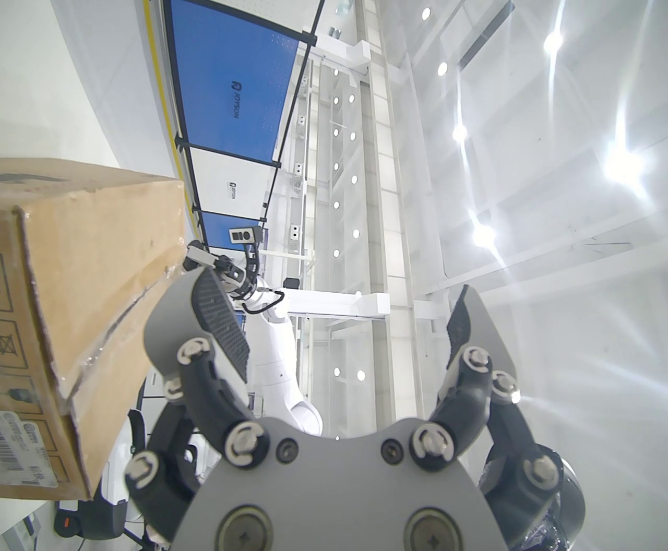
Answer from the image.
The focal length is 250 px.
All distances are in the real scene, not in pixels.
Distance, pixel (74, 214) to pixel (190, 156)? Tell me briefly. Estimated: 3.59 m.
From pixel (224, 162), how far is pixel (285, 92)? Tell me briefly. approx 1.25 m
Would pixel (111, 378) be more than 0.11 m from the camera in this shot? Yes
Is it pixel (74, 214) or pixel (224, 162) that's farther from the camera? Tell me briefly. Pixel (224, 162) is further.
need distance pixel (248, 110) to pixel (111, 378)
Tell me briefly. About 2.91 m.
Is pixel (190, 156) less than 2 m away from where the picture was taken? No
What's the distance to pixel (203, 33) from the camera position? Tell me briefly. 1.77 m from the camera.
